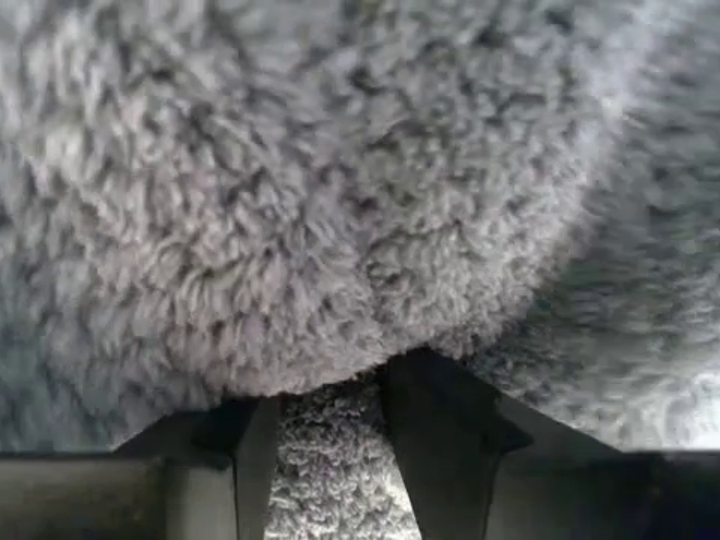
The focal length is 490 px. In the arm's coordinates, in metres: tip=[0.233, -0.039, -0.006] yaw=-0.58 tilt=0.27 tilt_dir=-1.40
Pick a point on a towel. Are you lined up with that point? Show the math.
Towel: at (324, 450)
Where the gripper would land: (335, 359)
Offset right in the picture ~ -0.006 m
Offset up in the picture ~ -0.007 m
Picture right, in the arm's axes = (cos(yaw), sin(yaw)) = (cos(-0.58), sin(-0.58)) = (0.836, -0.548)
Picture up, in the arm's axes = (-sin(yaw), cos(yaw)) = (0.548, 0.836)
Move = offset right * picture right + offset up * picture up = -0.006 * (0.836, -0.548) + (-0.007) * (0.548, 0.836) = (-0.009, -0.003) m
Target = tip + move = (0.233, -0.039) + (-0.009, -0.003) = (0.224, -0.042) m
Distance to move = sqrt((-0.009)**2 + (-0.003)**2) = 0.009 m
Lined up (within 0.02 m)? 0.009 < 0.02, so yes
